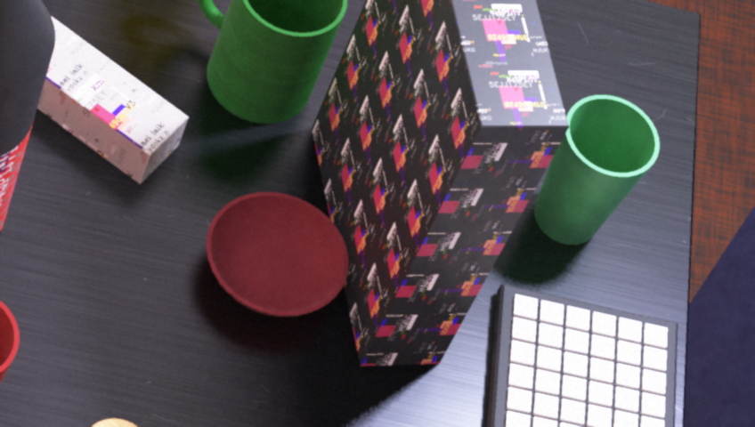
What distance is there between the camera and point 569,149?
2.011 m

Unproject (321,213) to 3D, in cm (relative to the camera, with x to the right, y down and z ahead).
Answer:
(-3.8, 0.0, 201.6)

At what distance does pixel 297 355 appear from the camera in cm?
198.0

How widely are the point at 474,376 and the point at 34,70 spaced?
1.371ft

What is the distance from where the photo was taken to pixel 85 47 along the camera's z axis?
6.656 feet

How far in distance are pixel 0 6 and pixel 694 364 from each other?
0.977 m

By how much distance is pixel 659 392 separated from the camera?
202.1 cm

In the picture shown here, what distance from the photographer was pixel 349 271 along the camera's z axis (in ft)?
6.588

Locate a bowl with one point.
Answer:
(277, 253)

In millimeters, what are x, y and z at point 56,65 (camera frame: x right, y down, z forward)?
(-220, -102, 2014)

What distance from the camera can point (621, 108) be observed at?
2.045 meters

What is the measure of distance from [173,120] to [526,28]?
313 millimetres

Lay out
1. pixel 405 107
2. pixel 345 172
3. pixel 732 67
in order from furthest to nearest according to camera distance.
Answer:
pixel 732 67
pixel 345 172
pixel 405 107

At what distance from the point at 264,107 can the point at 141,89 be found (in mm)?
94

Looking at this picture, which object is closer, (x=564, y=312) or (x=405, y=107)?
(x=405, y=107)

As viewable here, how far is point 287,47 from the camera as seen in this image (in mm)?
2006

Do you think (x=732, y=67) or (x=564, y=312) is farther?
(x=732, y=67)

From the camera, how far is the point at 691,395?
8.244 ft
